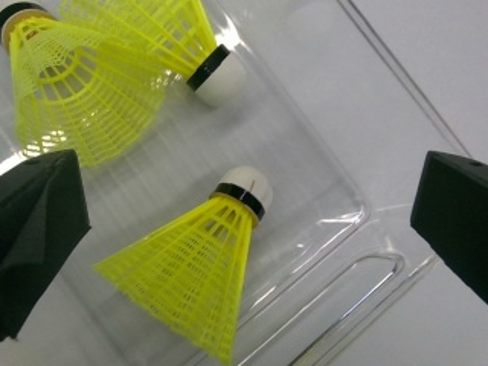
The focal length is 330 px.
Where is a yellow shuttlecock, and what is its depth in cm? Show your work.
Position in the image: (177, 270)
Endpoints: (158, 320), (261, 176)
Size in pixels = √((261 − 158)² + (320 − 176)²) = 177 px
Actual size ≈ 7.5 cm
Depth = focal length × actual size / size in pixels = 330 × 7.5 / 177 = 14.0 cm
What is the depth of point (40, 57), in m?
0.13
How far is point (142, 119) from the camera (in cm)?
16.6
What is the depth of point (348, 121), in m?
0.20
